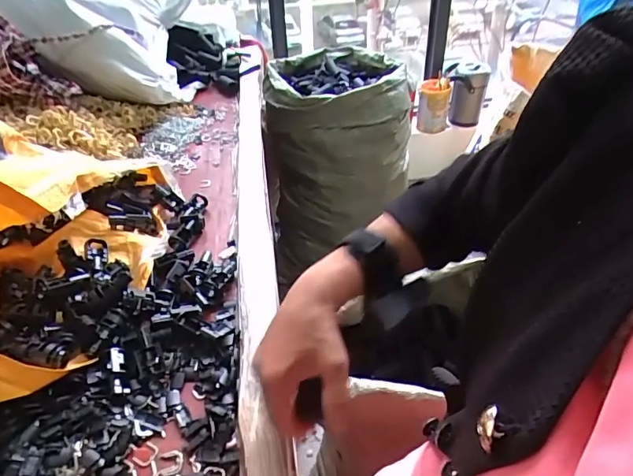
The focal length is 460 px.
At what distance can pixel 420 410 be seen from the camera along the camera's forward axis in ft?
1.956

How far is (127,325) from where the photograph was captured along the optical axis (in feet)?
1.617

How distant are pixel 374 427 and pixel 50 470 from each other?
369 millimetres

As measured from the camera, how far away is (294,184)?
1.314m

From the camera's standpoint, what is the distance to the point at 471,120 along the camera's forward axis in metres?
1.806

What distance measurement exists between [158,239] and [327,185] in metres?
0.622

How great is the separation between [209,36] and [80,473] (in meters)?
1.014

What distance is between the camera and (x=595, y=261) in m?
0.194

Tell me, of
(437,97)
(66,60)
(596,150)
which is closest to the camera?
(596,150)

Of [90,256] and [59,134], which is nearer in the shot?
[90,256]

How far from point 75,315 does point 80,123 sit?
0.487 meters

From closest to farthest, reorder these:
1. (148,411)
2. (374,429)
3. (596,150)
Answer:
(596,150), (148,411), (374,429)

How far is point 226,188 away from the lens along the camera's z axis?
764mm

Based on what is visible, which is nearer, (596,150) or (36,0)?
(596,150)

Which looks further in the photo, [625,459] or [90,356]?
[90,356]

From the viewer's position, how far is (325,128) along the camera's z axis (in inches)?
42.57

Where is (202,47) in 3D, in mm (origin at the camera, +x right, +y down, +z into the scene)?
(-278, -464, 1115)

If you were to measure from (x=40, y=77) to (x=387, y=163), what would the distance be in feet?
2.545

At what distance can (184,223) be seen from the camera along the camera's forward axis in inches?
25.59

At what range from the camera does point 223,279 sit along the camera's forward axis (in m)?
0.563

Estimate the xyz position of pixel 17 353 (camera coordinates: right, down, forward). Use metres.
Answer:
(-0.285, 0.110, 0.436)

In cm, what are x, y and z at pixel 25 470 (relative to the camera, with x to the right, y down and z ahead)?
(-24.2, 19.4, 38.1)

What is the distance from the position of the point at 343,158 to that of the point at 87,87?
0.583m
